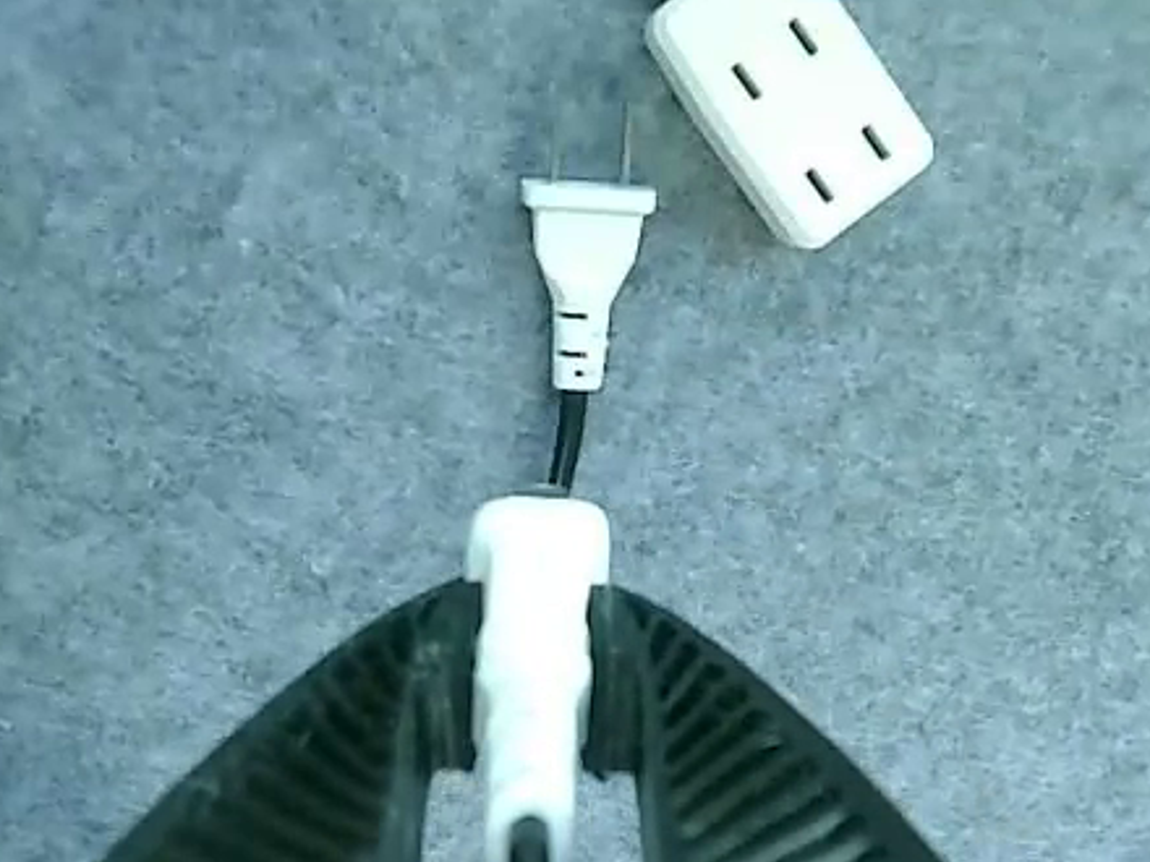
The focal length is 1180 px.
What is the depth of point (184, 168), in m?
0.21
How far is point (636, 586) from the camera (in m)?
0.24
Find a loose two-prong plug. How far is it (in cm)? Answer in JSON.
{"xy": [589, 249], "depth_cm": 21.4}
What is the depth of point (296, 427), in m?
0.23
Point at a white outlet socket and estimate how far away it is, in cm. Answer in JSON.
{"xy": [790, 90], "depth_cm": 20.2}
